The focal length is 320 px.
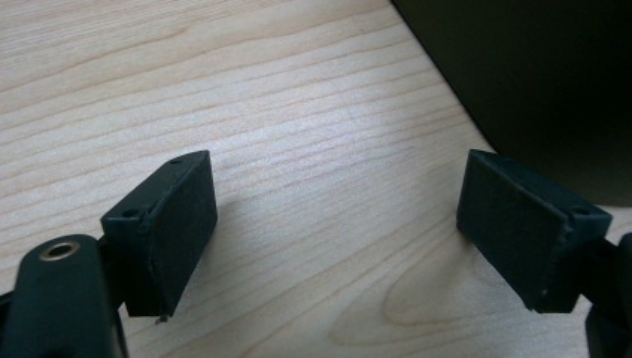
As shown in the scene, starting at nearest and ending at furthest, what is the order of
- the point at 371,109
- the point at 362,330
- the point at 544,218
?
the point at 544,218 < the point at 362,330 < the point at 371,109

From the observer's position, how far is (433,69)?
12.7 centimetres

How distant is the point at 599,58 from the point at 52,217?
6.00 inches

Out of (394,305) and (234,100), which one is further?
(234,100)

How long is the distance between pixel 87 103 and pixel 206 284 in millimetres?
83

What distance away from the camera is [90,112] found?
117 mm

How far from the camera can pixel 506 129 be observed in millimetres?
103

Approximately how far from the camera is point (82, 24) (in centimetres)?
13.5

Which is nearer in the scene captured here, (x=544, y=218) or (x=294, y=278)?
(x=544, y=218)

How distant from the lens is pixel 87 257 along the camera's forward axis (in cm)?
5.5

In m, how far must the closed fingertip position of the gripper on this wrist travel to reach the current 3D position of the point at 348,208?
0.01

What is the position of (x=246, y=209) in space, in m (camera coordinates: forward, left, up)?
(0.102, 0.022, -0.009)

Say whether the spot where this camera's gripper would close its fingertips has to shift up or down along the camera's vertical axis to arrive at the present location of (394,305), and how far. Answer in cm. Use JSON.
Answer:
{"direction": "down", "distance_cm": 3.3}

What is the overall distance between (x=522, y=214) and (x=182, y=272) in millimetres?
73

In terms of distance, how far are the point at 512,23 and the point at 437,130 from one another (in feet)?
0.13

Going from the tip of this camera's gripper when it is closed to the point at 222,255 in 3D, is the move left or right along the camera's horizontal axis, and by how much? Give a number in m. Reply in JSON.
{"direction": "left", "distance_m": 0.038}

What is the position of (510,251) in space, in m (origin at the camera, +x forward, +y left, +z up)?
(0.073, -0.044, -0.016)

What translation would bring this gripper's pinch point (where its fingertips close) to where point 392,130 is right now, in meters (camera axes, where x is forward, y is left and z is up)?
(0.004, -0.017, 0.019)

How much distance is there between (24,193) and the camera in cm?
10.3

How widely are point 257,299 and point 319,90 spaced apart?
3.00 inches

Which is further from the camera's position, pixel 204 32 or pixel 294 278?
pixel 204 32

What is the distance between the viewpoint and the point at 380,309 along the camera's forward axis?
0.09 metres

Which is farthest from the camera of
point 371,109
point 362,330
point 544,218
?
point 371,109

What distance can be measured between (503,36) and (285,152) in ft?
0.24

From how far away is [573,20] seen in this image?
0.07m

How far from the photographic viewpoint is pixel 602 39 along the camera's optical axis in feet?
0.23

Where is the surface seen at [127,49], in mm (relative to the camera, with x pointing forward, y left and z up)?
(130, 76, 52)
